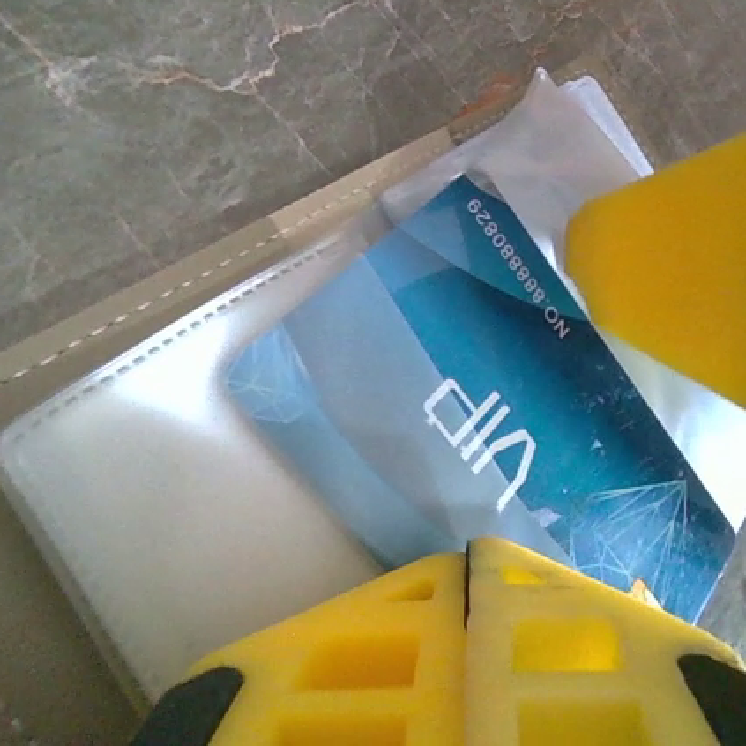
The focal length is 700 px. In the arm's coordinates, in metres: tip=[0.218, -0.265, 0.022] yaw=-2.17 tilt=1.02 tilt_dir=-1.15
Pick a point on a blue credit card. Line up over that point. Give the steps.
Blue credit card: at (445, 394)
Spot straight below the gripper: (420, 582)
Error right in the image ≈ -0.006 m, ignoring height (the point only appears right of the landing spot because of the viewpoint)
Error up in the image ≈ 0.024 m
Image right, in the arm's axes = (cos(yaw), sin(yaw)) = (cos(-2.17), sin(-2.17)) = (-0.564, -0.826)
Image up, in the arm's axes = (-sin(yaw), cos(yaw)) = (0.826, -0.564)
Move = error right * image right + error up * image up = -0.006 * (-0.564, -0.826) + 0.024 * (0.826, -0.564) = (0.023, -0.009) m
Goal = tip + move = (0.218, -0.265) + (0.023, -0.009) = (0.241, -0.274) m
Distance to move = sqrt(0.023^2 + (-0.009)^2) = 0.025 m
Lined up before moving (within 0.02 m)? 0.025 >= 0.02, so no
